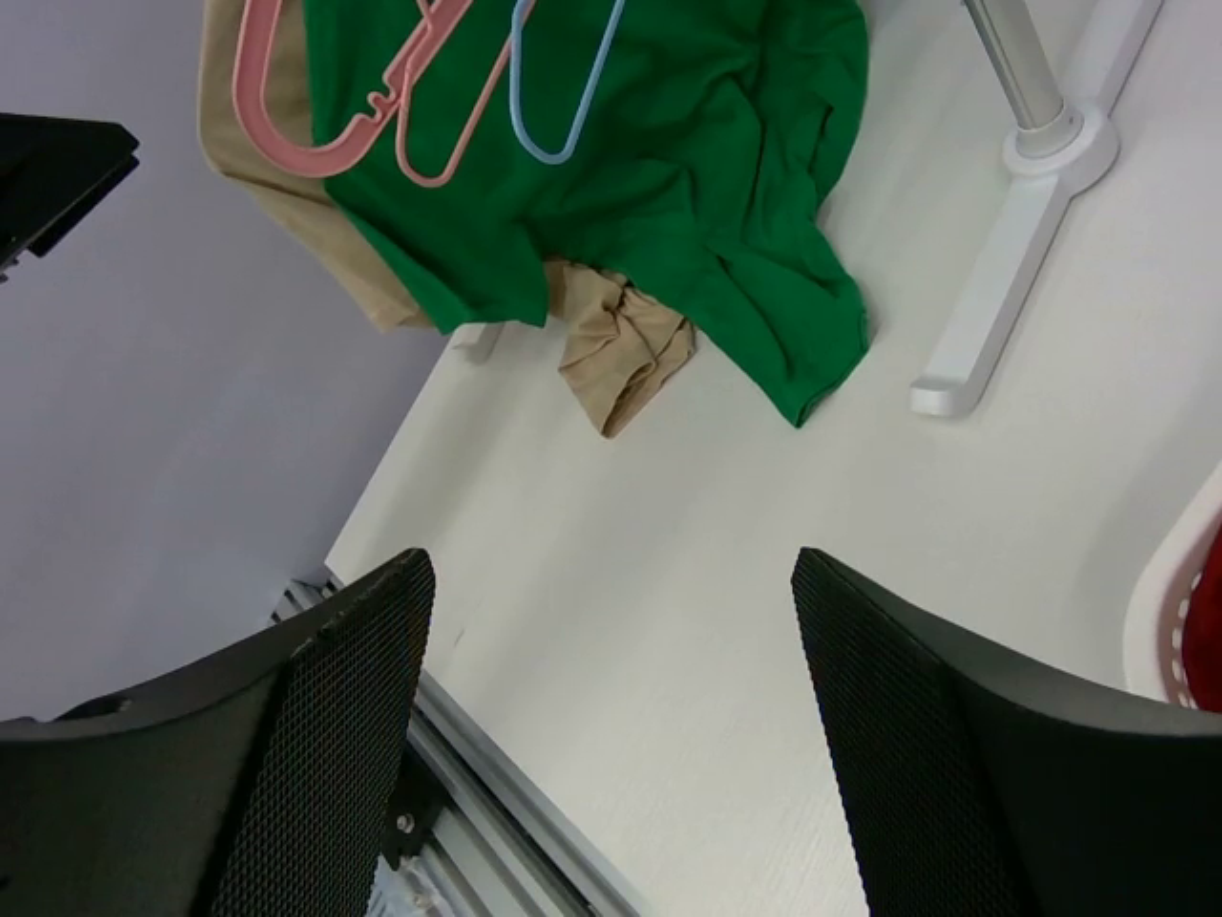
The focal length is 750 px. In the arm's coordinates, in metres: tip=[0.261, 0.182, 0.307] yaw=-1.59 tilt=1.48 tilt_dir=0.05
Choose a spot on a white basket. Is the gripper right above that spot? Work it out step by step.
White basket: pixel (1169, 581)
Where the gripper would land: (1012, 784)
Gap right in the image: about 0.089 m
Gap up in the image: about 0.046 m
Image right, in the arm's axes = (cos(yaw), sin(yaw)) = (cos(-1.59), sin(-1.59)) = (-0.019, -1.000)
Image up, in the arm's axes = (-sin(yaw), cos(yaw)) = (1.000, -0.019)
Move = gap right * image right + gap up * image up = 0.089 * (-0.019, -1.000) + 0.046 * (1.000, -0.019) = (0.044, -0.090) m
Goal = tip + move = (0.261, 0.182) + (0.044, -0.090) = (0.305, 0.092) m
Distance to move = sqrt(0.044^2 + (-0.090)^2) = 0.100 m
Lined up (within 0.02 m)? 0.100 >= 0.02, so no
